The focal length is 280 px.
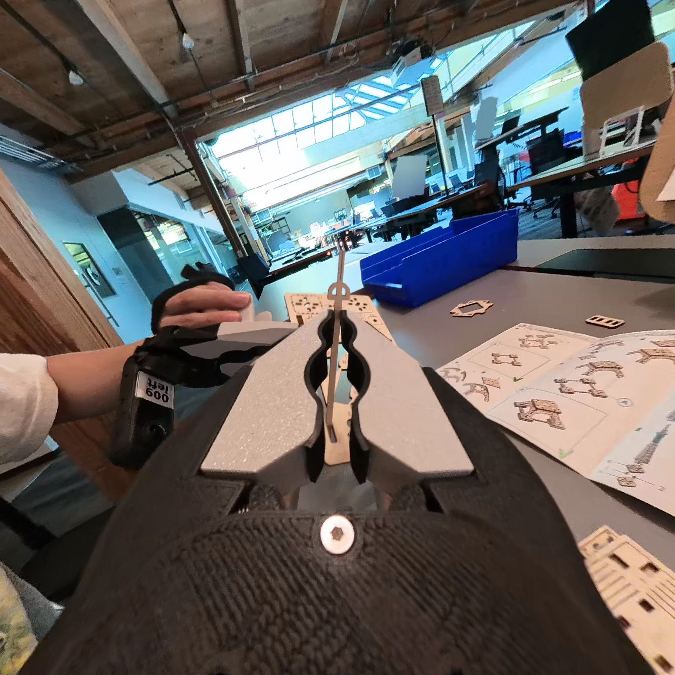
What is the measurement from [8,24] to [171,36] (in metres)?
1.400

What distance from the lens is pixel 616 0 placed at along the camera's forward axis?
44.49 inches

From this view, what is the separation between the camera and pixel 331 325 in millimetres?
125

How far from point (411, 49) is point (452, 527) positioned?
19.854 ft

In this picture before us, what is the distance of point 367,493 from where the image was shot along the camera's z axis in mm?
228

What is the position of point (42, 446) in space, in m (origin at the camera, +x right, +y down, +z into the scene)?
(-2.768, 1.024, 2.656)

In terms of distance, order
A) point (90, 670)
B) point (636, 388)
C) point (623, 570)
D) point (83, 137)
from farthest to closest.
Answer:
point (83, 137) > point (636, 388) > point (623, 570) > point (90, 670)

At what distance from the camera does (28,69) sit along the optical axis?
9.350ft

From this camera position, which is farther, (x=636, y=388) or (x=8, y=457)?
(x=8, y=457)

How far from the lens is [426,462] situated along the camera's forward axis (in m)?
0.065

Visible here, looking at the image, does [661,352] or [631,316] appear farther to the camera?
[631,316]

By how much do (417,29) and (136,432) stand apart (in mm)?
6554

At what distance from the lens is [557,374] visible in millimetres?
261

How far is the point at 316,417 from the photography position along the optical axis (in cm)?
7.6

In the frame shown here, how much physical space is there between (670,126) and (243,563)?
482mm

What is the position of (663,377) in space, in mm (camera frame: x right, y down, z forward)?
(237, 29, 206)

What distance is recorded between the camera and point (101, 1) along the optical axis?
2.415 meters
